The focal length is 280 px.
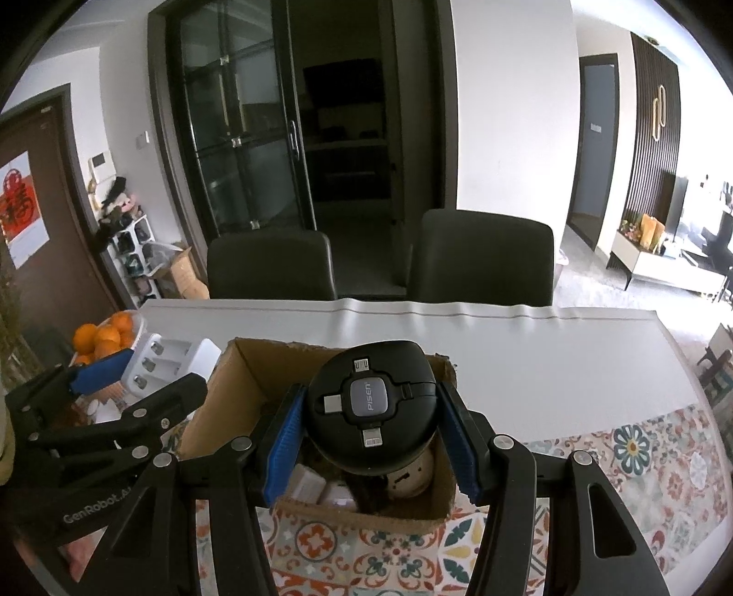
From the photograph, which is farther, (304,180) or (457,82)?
(304,180)

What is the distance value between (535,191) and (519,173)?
0.403 feet

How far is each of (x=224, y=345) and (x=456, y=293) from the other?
55.1 centimetres

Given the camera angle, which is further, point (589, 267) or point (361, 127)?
point (361, 127)

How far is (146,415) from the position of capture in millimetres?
82

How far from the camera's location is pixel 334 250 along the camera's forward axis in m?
2.293

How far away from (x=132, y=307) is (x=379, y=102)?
2.867 metres

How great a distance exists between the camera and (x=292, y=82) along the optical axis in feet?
3.349

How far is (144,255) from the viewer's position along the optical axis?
55.93 inches

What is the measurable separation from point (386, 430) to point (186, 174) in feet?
6.005

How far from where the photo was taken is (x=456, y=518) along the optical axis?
0.237 metres

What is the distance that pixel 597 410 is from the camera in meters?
0.306

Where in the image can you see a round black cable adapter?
(372, 406)

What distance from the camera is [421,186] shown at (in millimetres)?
1396

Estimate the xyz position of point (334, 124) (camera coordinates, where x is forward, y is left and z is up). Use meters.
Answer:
(2.590, 0.338, 1.844)

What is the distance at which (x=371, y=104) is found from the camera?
2410 millimetres

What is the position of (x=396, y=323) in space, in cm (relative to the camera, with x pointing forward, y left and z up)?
(51.5, -5.5, -4.6)

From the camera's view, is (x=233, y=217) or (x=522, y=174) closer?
(x=522, y=174)
